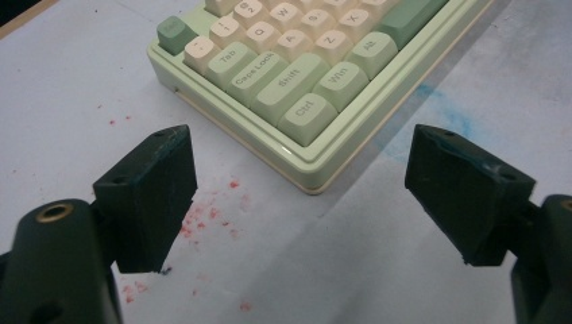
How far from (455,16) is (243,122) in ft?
0.398

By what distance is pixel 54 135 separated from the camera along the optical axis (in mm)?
205

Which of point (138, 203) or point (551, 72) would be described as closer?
point (138, 203)

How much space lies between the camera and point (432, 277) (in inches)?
4.37

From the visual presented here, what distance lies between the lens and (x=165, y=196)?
82mm

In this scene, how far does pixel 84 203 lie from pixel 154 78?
16.4cm

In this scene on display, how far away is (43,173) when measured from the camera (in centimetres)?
18.8

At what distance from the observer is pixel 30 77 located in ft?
0.828

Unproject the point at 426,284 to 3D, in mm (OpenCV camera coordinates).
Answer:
(53, 46, 110)

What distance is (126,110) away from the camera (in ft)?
0.662

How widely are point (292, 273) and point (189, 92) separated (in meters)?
0.115

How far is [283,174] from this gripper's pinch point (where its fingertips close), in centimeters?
3.9

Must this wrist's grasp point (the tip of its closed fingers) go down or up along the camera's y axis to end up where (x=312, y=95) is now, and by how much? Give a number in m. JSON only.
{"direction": "up", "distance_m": 0.026}

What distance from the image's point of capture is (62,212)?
0.069m

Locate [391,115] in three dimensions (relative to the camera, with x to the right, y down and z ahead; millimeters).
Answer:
(54, -24, 150)

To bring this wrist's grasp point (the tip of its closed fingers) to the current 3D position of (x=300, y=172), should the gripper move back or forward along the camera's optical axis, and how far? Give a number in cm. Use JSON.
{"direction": "forward", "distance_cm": 1.8}

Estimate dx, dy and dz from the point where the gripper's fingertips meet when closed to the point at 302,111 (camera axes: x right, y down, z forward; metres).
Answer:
(0.003, -0.018, 0.021)

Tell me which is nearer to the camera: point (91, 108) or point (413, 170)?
point (413, 170)

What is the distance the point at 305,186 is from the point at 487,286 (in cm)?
7.8

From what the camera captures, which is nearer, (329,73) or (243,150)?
(329,73)

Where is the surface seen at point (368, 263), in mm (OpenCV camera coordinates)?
(33, 41, 119)

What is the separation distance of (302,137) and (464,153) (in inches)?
2.49

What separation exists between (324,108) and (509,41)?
11.7cm

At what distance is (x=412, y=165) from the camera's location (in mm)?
99

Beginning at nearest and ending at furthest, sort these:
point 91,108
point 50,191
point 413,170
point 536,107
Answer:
point 413,170 < point 536,107 < point 50,191 < point 91,108

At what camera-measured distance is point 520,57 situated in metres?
0.151

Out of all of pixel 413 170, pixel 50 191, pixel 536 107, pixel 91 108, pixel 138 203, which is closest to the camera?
pixel 138 203
